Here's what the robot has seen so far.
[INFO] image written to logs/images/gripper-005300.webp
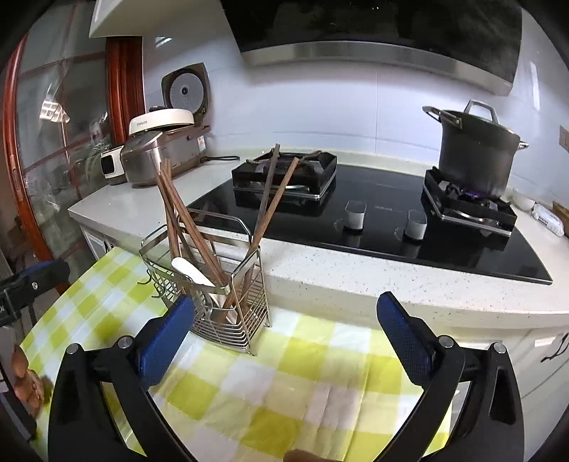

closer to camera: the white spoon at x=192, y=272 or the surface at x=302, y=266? the white spoon at x=192, y=272
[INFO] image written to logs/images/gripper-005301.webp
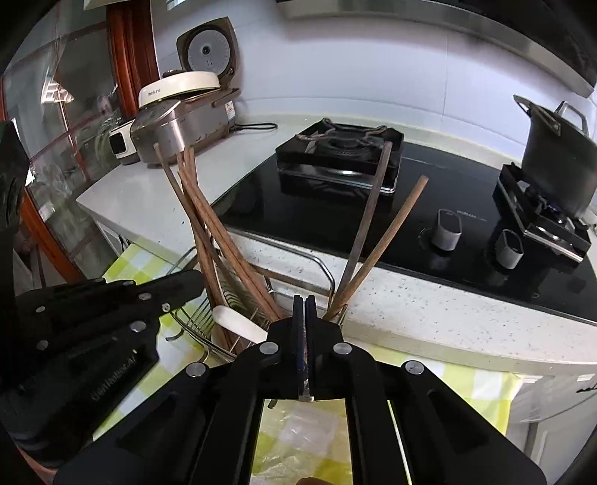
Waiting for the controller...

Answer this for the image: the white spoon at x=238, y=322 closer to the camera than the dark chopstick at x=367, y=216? no
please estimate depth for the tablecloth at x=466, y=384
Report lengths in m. approx. 0.204m
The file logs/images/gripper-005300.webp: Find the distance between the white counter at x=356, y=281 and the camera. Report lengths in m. approx. 0.250m
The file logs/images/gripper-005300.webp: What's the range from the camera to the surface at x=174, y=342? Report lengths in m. approx. 0.079m
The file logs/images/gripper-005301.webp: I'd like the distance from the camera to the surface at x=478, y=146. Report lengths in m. approx. 0.465m
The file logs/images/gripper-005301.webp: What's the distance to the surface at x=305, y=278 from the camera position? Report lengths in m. approx. 0.240m
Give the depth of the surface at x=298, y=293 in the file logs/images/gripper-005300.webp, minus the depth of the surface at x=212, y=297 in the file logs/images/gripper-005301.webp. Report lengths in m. 0.056m
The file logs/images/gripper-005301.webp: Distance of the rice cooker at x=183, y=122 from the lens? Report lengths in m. approx. 0.469m
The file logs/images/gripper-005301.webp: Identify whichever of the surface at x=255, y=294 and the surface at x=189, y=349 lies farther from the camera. the surface at x=189, y=349
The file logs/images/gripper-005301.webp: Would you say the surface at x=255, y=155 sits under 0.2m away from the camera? no
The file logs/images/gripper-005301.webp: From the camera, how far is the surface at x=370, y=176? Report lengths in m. approx. 0.344m
